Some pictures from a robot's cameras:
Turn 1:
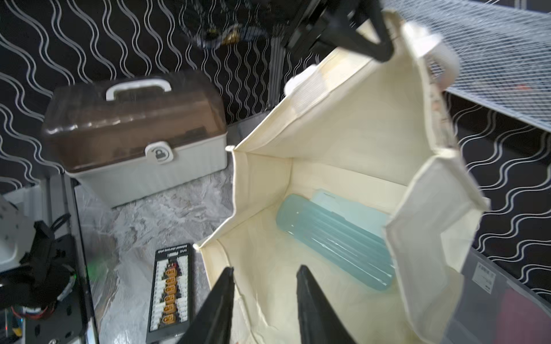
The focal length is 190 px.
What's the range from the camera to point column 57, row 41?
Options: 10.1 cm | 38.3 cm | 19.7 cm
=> 38.3 cm
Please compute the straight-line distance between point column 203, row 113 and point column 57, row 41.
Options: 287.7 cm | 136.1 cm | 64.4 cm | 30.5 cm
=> 30.5 cm
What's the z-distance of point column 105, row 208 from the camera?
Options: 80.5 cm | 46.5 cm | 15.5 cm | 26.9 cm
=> 46.5 cm
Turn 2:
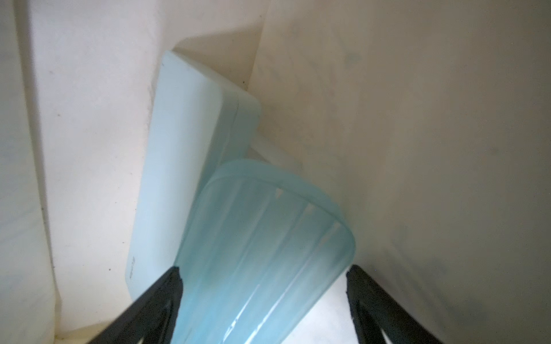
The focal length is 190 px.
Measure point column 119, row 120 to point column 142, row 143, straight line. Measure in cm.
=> 1.9 cm
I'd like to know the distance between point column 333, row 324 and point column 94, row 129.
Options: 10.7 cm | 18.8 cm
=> 18.8 cm
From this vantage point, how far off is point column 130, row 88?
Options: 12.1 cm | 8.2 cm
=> 12.1 cm
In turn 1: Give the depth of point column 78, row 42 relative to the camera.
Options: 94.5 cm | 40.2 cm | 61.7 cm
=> 40.2 cm
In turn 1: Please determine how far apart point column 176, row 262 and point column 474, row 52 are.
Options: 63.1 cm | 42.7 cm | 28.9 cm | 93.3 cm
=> 63.1 cm
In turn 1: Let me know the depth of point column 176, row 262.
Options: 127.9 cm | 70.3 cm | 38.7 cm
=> 38.7 cm
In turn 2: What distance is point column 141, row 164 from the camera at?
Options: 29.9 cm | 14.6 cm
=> 14.6 cm
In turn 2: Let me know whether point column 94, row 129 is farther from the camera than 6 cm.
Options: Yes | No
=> Yes
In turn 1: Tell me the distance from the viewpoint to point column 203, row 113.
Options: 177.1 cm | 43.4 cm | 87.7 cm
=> 43.4 cm
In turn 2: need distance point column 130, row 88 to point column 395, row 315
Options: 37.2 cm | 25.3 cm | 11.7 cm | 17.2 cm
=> 17.2 cm
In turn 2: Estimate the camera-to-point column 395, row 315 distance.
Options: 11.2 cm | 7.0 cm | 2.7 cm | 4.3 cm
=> 7.0 cm
